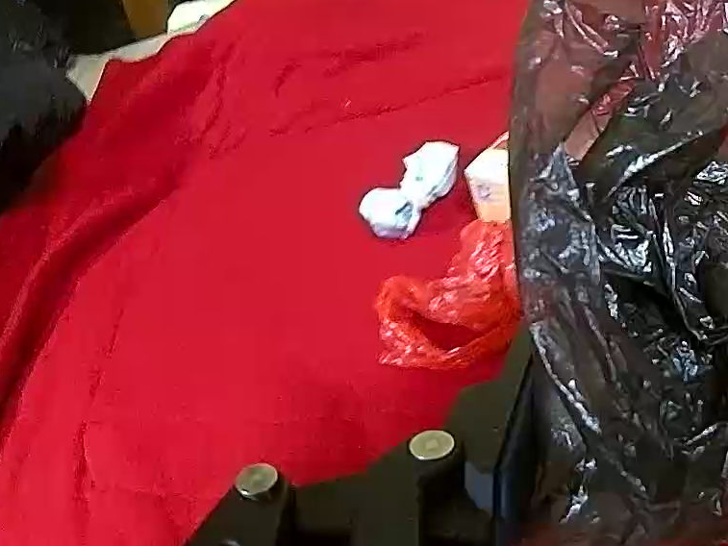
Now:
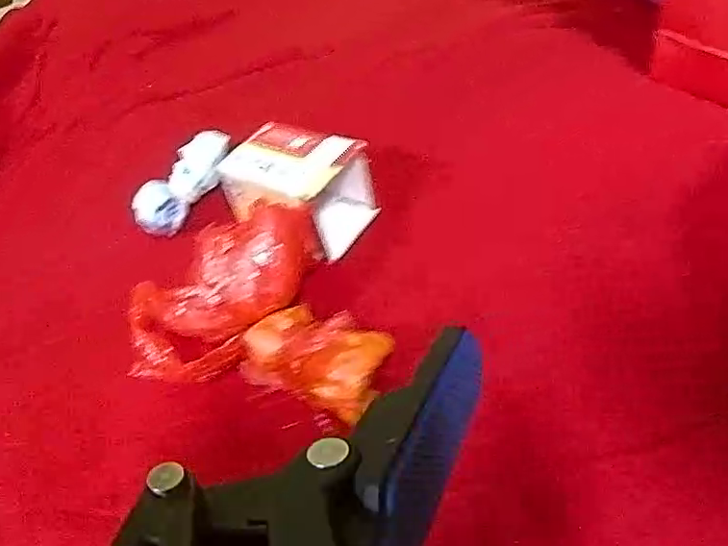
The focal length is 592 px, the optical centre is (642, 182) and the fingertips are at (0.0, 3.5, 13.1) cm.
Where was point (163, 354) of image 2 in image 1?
[419, 343]
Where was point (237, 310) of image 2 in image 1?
[508, 298]
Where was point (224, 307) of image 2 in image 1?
[498, 294]
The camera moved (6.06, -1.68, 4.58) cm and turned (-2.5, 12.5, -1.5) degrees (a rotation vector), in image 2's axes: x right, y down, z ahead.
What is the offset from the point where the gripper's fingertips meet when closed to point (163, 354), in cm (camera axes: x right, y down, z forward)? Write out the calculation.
In image 1: (419, 343)
Lens distortion: too large to triangulate
Depth: about 21.4 cm
Right of the camera: about -24.0 cm
Down from the camera: about 8.6 cm
Offset = (right, down, depth) - fingertips = (-24.0, 8.6, 21.4) - (0.0, 3.5, 13.1) = (-24.0, 5.1, 8.3) cm
Is that point where the fingertips would close? no
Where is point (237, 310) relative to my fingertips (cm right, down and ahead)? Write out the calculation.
In image 1: (508, 298)
Lens distortion: too large to triangulate
Depth: about 22.1 cm
Right of the camera: about -18.7 cm
Down from the camera: about 5.9 cm
Offset = (right, down, depth) - fingertips = (-18.7, 5.9, 22.1) - (0.0, 3.5, 13.1) = (-18.7, 2.4, 9.0) cm
Is that point where the fingertips would close? no
